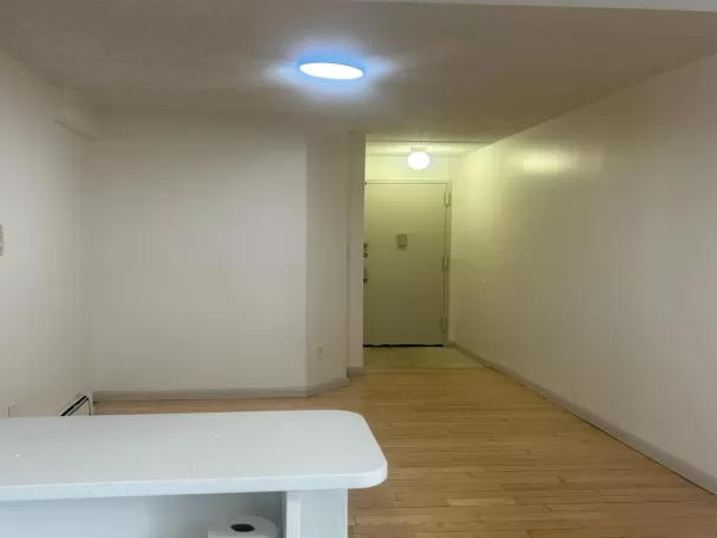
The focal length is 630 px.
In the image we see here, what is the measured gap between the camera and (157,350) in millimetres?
4807

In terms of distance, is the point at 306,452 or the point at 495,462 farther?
the point at 495,462

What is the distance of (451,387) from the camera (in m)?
5.41

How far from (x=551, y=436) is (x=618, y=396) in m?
0.49

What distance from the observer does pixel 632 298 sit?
3.91m

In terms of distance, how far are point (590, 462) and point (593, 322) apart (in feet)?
3.44

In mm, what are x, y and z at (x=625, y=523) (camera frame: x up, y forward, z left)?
(-1156, 2927, -1214)

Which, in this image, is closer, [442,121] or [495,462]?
[495,462]

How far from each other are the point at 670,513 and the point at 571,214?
88.0 inches

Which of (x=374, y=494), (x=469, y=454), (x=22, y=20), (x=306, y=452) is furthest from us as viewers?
(x=469, y=454)

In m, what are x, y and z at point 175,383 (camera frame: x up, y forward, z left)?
(-0.89, 4.84, 1.42)

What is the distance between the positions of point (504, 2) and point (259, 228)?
3350 mm

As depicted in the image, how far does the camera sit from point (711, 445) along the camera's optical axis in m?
3.22

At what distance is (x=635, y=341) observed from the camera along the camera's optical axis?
3.88m

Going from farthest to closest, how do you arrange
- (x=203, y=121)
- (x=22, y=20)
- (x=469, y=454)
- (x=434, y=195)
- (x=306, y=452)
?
(x=434, y=195) → (x=203, y=121) → (x=469, y=454) → (x=22, y=20) → (x=306, y=452)

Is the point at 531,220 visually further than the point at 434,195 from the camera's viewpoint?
No

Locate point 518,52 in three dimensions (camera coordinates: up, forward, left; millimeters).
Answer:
(1045, 3076, -767)

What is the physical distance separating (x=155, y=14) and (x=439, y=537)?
8.19 ft

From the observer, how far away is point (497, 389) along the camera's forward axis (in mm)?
5397

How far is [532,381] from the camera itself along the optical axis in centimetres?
533

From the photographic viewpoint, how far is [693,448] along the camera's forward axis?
3359mm

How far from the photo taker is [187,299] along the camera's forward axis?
15.8ft

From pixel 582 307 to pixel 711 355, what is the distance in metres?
1.30
